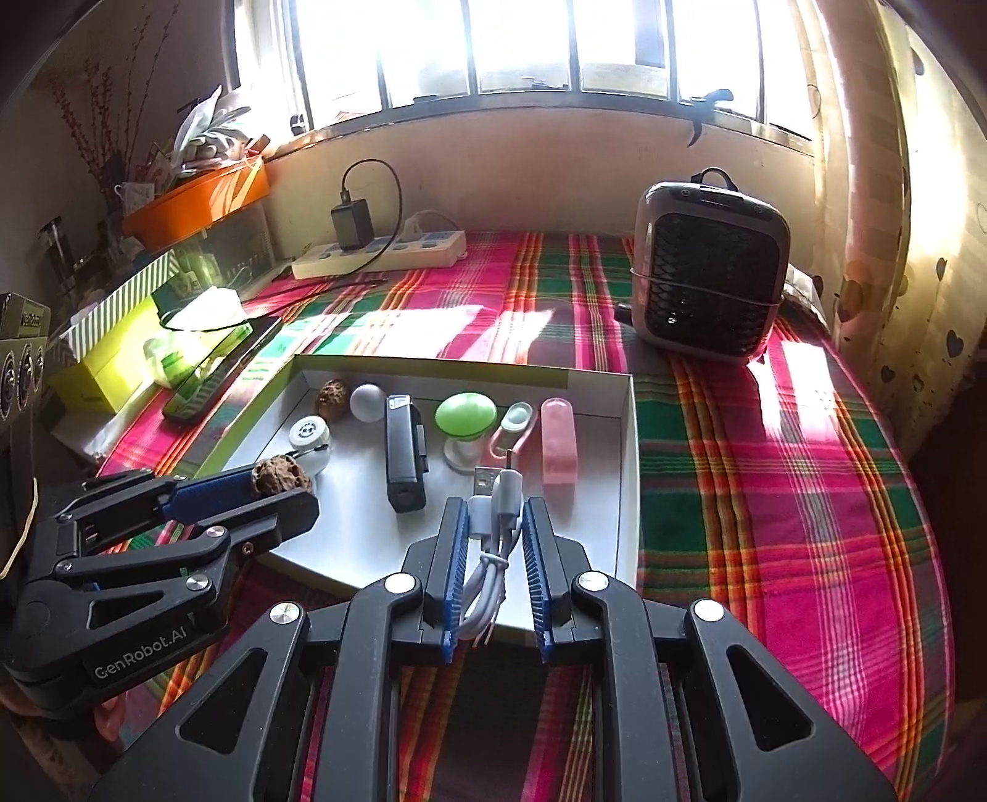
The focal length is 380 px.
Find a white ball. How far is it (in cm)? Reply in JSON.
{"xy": [368, 399], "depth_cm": 23.5}
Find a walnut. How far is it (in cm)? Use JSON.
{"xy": [276, 474], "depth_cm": 13.7}
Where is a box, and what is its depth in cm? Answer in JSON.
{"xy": [358, 541], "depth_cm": 18.6}
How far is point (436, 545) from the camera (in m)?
0.09
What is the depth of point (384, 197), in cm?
50.9
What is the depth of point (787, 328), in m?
0.30
